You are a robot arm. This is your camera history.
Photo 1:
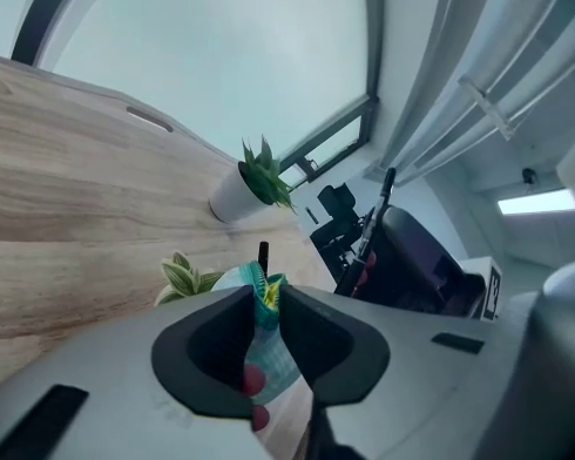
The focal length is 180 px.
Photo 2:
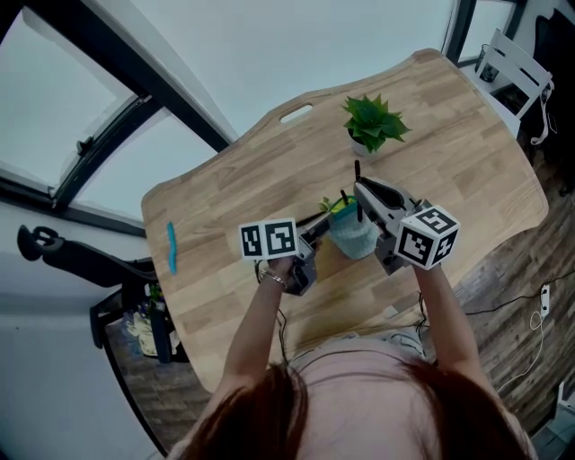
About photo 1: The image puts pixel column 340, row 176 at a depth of 224.7 centimetres.
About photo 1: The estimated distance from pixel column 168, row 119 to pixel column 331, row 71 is 102.7 centimetres.
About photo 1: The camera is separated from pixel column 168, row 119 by 32.9 centimetres.
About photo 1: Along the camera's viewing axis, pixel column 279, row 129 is 112.8 centimetres out.
